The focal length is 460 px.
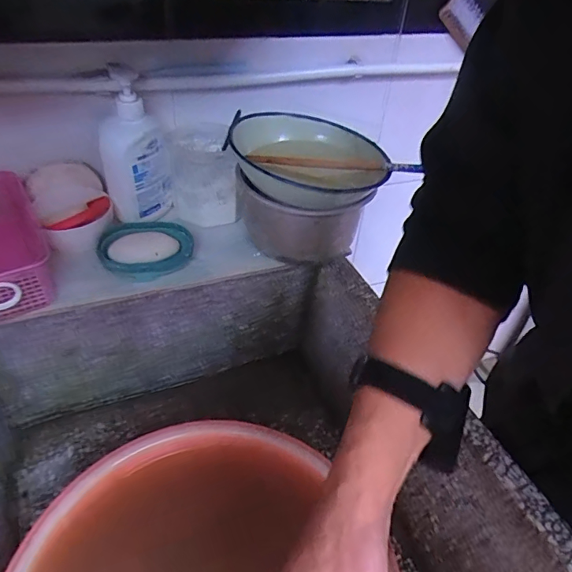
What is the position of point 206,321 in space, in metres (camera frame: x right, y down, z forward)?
(-0.111, 0.049, 0.633)

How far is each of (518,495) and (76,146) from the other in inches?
23.77

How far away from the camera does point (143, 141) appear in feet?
1.809

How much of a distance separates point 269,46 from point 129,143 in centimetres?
23.0

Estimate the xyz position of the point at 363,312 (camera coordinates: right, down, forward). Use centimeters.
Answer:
(9.5, 3.2, 56.0)

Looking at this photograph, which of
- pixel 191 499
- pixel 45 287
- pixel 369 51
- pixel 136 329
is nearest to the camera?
pixel 45 287

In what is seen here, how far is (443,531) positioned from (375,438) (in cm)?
26.8

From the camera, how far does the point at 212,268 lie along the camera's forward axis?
1.858ft

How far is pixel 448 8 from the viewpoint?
26.47 inches

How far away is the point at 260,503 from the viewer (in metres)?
0.565

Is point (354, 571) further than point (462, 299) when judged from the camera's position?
No

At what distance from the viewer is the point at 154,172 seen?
0.581m

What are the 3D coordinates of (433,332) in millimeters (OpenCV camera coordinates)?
(102, 32, 316)

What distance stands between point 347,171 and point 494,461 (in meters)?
0.338

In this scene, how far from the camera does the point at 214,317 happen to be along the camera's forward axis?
2.084 ft

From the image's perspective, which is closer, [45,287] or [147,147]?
[45,287]

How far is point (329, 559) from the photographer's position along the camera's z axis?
270 millimetres

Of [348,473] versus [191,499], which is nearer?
[348,473]

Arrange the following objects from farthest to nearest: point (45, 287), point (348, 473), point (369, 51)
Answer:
point (369, 51) → point (45, 287) → point (348, 473)

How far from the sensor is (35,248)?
594mm

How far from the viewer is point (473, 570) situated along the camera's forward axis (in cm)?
44.6

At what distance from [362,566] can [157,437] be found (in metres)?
0.300

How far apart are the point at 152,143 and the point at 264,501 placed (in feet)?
1.522
